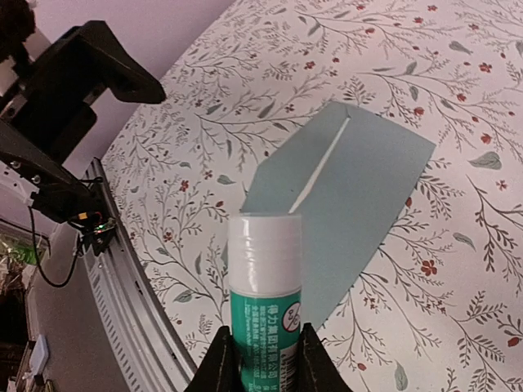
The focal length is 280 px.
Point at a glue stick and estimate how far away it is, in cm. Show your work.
Location: (264, 242)
Opposite edges: (231, 303), (300, 303)
Apparent size = 300 - 231 = 69 px
Real size: about 2.0 cm
Depth = focal length * real size / apparent size = 280 * 2.0 / 69 = 8.1 cm
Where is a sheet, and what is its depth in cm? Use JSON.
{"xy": [427, 320], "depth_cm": 18.1}
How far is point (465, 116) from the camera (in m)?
0.22
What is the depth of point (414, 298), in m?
0.20
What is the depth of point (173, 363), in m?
0.28
